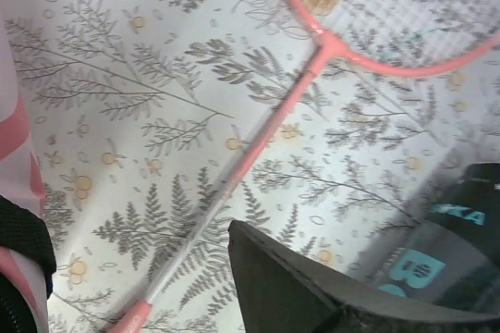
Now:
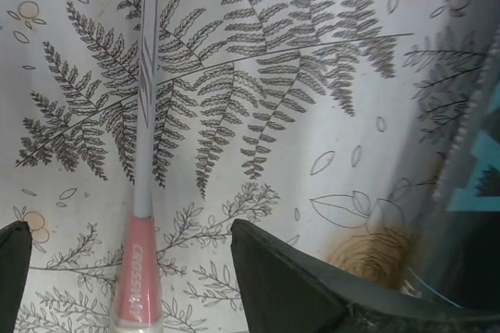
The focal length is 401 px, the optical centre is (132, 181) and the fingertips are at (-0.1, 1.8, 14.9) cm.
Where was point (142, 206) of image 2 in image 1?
[152, 296]
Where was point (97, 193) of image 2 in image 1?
[125, 274]
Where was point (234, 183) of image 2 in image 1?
[199, 311]
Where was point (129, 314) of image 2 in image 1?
out of view
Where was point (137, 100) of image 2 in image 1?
[180, 241]
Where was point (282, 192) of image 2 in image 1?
[220, 330]
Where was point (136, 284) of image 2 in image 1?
out of view
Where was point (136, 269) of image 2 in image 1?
[129, 330]
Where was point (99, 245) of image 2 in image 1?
[106, 304]
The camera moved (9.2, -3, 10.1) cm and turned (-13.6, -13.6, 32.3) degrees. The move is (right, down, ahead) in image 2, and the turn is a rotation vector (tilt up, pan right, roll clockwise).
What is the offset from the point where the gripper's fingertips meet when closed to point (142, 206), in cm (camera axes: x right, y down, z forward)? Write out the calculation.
Same point in image 1: (152, 296)
Lens distortion: small
With the camera's turn undone = (152, 296) rotated by (13.6, 13.6, -32.3) degrees = (278, 150)
Parallax in x = 278 − 142 = 136 px
Pixels from centre = 278 − 132 = 146 px
Depth = (focal length × move right − pixels from centre × move ahead) ÷ parallax = (401 × 9.2 − 146 × 10.1) ÷ 136 = (3689.2 − 1474.6) ÷ 136 = 2214.6 ÷ 136 = 16.3 cm
Right of the camera = (x − centre x) × depth ÷ focal length = (142 − 132) × 16.3 ÷ 401 = 0.4 cm
Down from the camera = (y − centre y) × depth ÷ focal length = (206 − 181) × 16.3 ÷ 401 = 1.0 cm
Offset = (right, down, depth) − fingertips = (0.4, 1.0, 16.3) − (-0.1, 1.8, 14.9) = (0.5, -0.8, 1.4) cm
Between the fingers? maybe
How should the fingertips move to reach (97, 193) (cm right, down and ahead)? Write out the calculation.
Same point in image 1: (125, 274)
Lens distortion: small
With the camera's turn undone = (125, 274) rotated by (13.6, 13.6, -32.3) degrees = (242, 146)
Parallax in x = 242 − 97 = 145 px
Pixels from centre = 242 − 132 = 110 px
Depth = (focal length × move right − pixels from centre × move ahead) ÷ parallax = (401 × 9.2 − 110 × 10.1) ÷ 145 = (3689.2 − 1111) ÷ 145 = 2578.2 ÷ 145 = 17.8 cm
Right of the camera = (x − centre x) × depth ÷ focal length = (97 − 132) × 17.8 ÷ 401 = -1.6 cm
Down from the camera = (y − centre y) × depth ÷ focal length = (193 − 181) × 17.8 ÷ 401 = 0.5 cm
Offset = (right, down, depth) − fingertips = (-1.6, 0.5, 17.8) − (-0.1, 1.8, 14.9) = (-1.5, -1.3, 2.9) cm
Between the fingers? no
